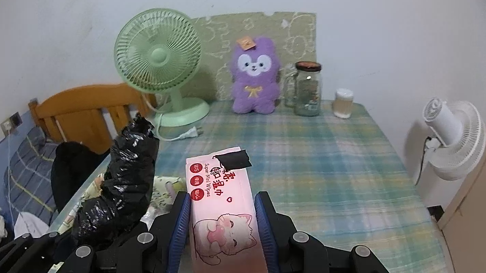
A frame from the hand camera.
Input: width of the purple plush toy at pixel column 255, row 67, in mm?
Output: About 124 mm
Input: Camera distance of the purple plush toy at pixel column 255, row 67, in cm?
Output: About 53.4 cm
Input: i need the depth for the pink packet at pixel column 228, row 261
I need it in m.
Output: About 0.099 m
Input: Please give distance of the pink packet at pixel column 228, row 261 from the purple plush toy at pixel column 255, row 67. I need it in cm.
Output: About 51.8 cm
